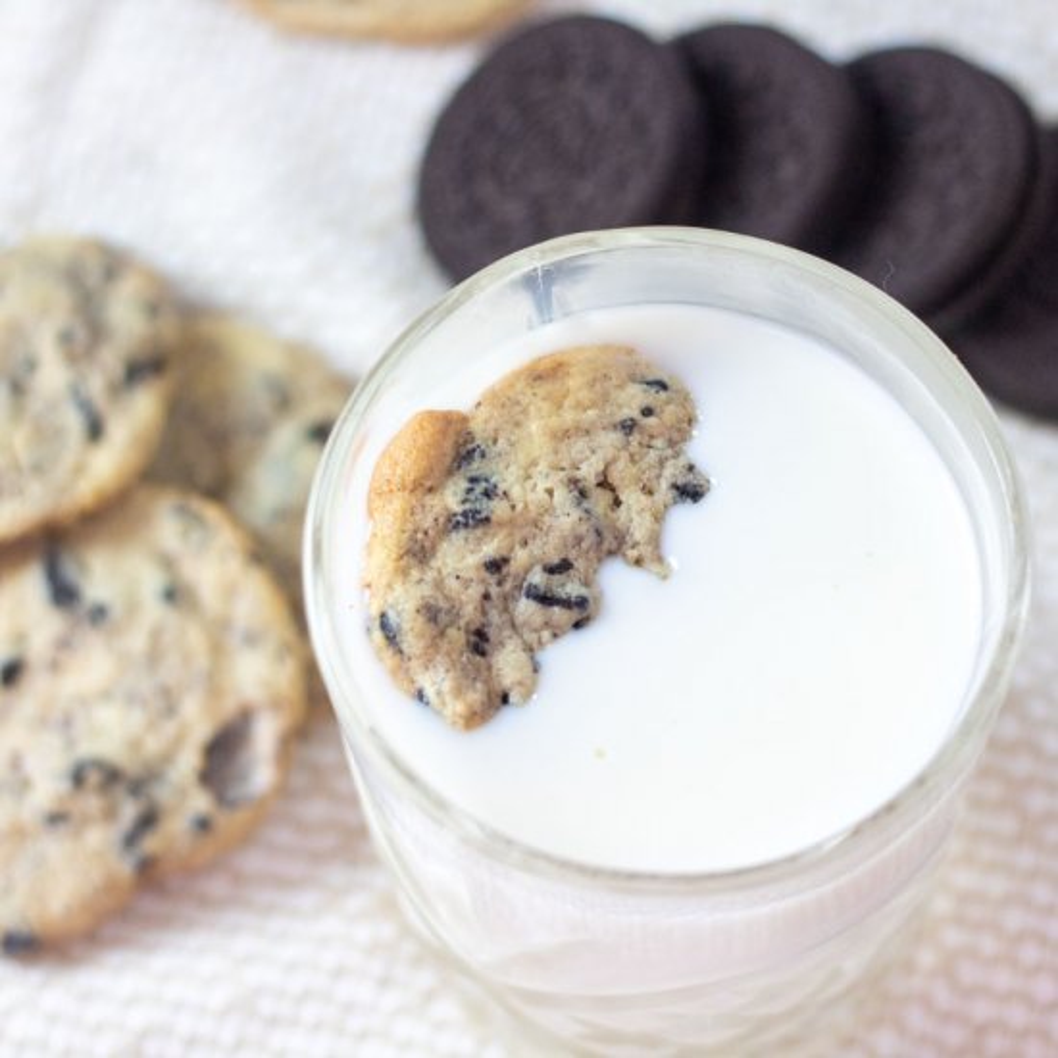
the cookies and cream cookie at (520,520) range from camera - 11.0 inches
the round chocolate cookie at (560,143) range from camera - 15.8 inches
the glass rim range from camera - 9.9 inches
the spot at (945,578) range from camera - 10.8 inches
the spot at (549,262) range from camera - 11.4 inches
